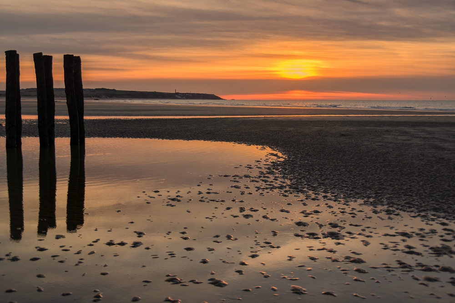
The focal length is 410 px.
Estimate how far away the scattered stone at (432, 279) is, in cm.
437.5
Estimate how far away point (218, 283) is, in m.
4.26
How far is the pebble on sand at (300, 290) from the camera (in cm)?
410.2
